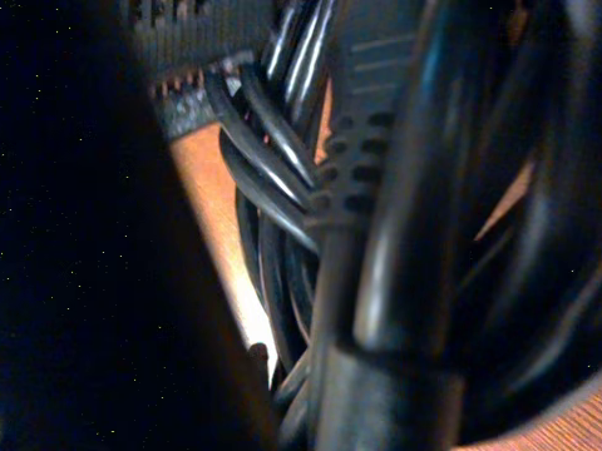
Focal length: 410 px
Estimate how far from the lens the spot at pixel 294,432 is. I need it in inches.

2.4 in

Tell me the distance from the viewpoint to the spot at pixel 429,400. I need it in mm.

52 mm

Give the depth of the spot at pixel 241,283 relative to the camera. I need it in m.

0.330 m

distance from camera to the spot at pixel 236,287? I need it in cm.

33.4 cm

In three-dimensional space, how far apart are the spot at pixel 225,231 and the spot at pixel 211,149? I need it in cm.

12.3 cm

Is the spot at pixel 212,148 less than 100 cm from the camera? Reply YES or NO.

YES

